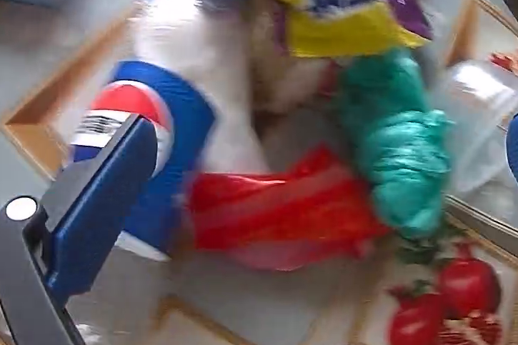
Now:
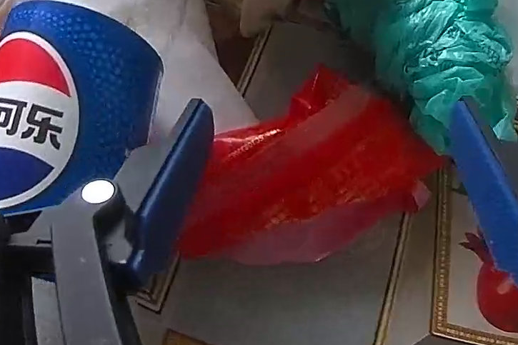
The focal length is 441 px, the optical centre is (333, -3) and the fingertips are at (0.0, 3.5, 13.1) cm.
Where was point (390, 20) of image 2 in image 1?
[373, 127]
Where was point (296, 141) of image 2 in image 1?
[289, 191]
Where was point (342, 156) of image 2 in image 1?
[316, 209]
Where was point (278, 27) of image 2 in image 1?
[298, 112]
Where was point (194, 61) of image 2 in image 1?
[235, 122]
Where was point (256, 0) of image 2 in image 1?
[287, 92]
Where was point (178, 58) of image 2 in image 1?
[224, 117]
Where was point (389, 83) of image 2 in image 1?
[362, 168]
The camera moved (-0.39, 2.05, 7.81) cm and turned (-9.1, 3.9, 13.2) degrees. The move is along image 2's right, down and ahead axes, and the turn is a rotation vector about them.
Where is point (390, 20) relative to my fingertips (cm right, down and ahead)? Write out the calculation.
Same point in image 1: (373, 127)
Lens distortion: too large to triangulate
Depth by eye ≈ 16.9 cm
Right of the camera = (x − centre x) × depth / focal length = (390 − 333) × 16.9 / 441 = 2.2 cm
Down from the camera = (y − centre y) × depth / focal length = (20 − (-3)) × 16.9 / 441 = 0.9 cm
Offset = (right, down, depth) − fingertips = (2.2, 0.9, 16.9) − (0.0, 3.5, 13.1) = (2.2, -2.6, 3.8) cm
If I closed now, would that point be between the fingertips? no
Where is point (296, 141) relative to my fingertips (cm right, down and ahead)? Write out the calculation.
Same point in image 1: (289, 191)
Lens distortion: too large to triangulate
Depth by eye ≈ 13.8 cm
Right of the camera ≈ -1.2 cm
Down from the camera ≈ 4.7 cm
Offset = (right, down, depth) − fingertips = (-1.2, 4.7, 13.8) − (0.0, 3.5, 13.1) = (-1.2, 1.2, 0.7) cm
If I closed now, would that point be between the fingertips? maybe
